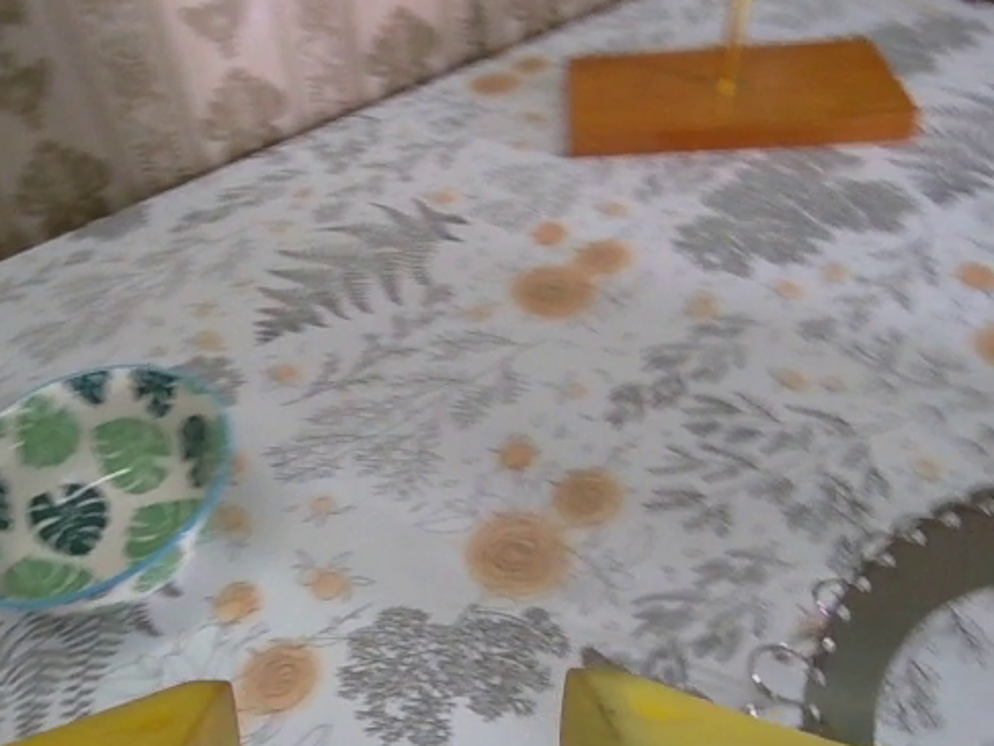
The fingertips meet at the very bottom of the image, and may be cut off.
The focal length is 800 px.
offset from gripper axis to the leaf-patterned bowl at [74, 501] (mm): left 143, down 118
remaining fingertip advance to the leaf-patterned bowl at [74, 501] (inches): 9.4
